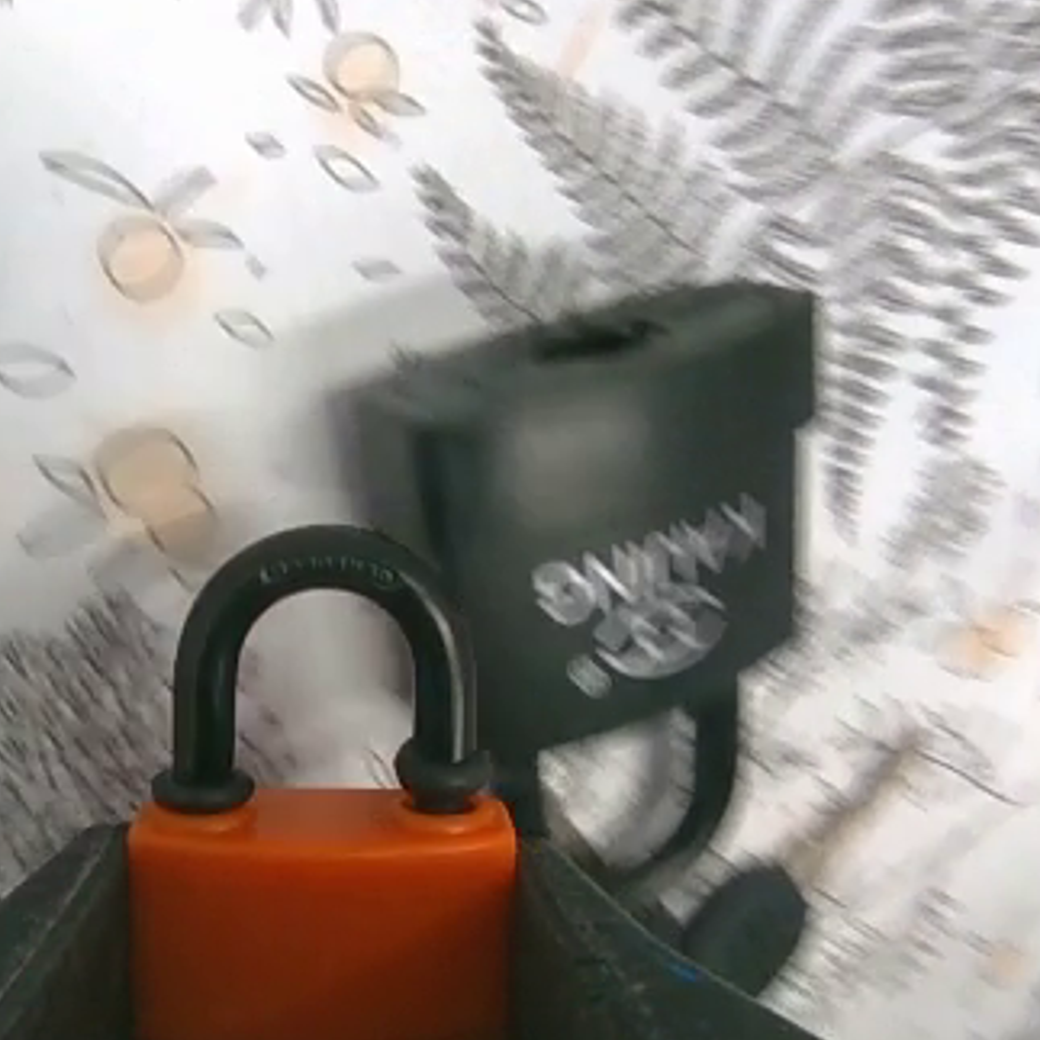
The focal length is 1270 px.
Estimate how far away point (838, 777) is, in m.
0.217
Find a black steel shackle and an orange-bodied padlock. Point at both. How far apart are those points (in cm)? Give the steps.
Black steel shackle: at (442, 764), depth ≈ 13.2 cm
Orange-bodied padlock: at (320, 932), depth ≈ 13.0 cm
Difference in the image plane ≈ 2.1 cm
Depth difference = 13.2 - 13.0 = 0.2 cm
Total distance = √(difference in the image plane² + depth difference²) = √(2.1² + 0.2²) = 2.1 cm
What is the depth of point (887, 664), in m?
0.212
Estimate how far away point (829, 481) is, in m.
0.193
